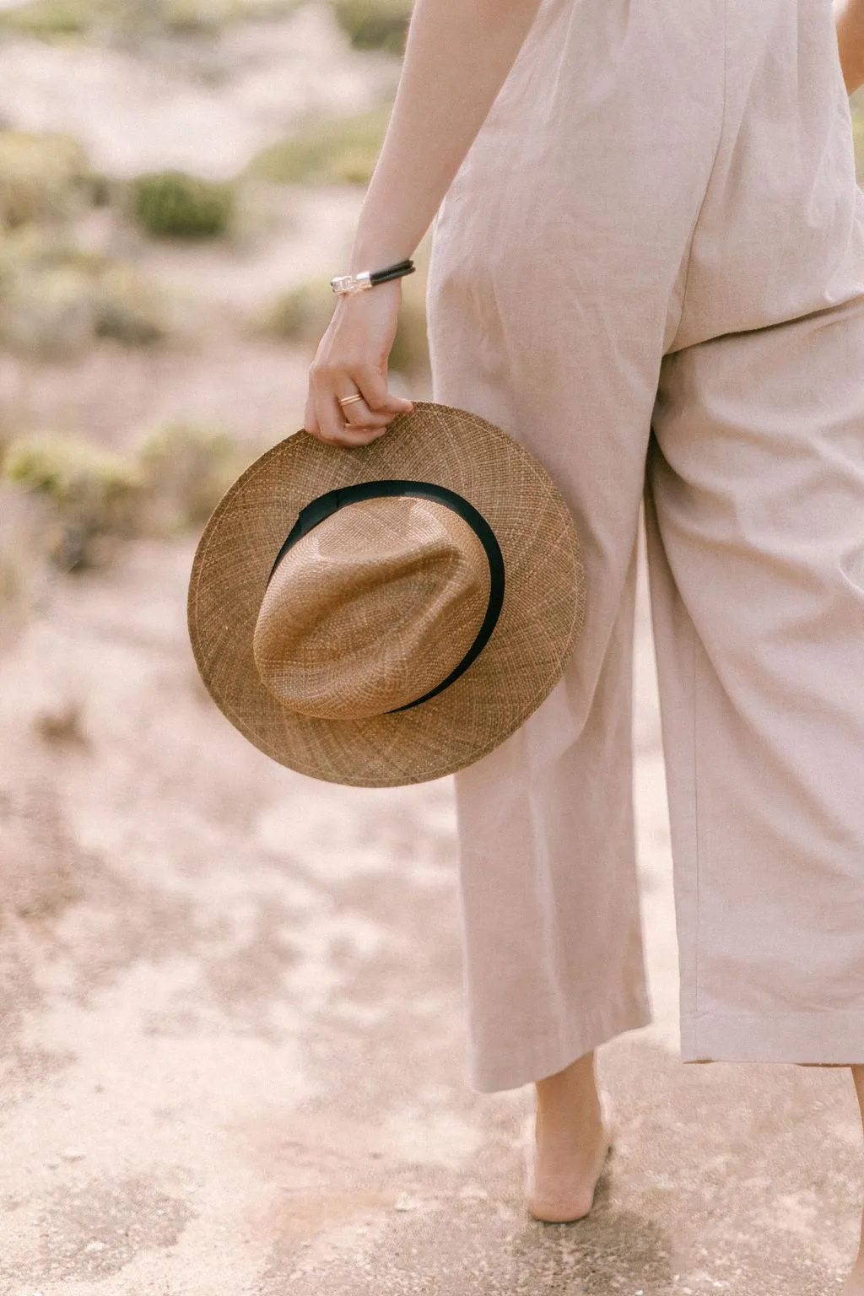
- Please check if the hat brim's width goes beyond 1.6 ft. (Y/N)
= N
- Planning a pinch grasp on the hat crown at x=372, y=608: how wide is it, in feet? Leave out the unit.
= 0.5
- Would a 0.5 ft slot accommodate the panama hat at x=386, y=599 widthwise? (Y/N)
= N
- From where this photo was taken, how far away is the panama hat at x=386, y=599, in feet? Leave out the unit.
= 5.1
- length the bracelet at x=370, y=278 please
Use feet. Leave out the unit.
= 0.2
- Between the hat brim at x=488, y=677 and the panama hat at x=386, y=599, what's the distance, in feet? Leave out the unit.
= 0.4
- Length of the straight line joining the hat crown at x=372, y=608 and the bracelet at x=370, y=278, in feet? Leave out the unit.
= 0.8
